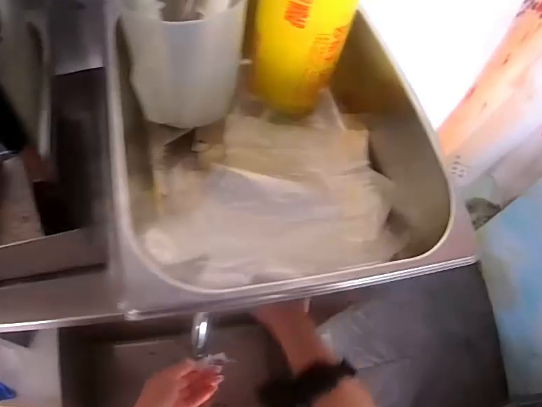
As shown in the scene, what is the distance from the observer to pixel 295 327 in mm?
464

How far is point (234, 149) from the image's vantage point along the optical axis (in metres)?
0.409

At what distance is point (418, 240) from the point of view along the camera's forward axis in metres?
0.357

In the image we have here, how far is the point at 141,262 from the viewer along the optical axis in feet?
0.819

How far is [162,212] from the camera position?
36.5 centimetres

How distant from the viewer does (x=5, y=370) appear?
0.584 m
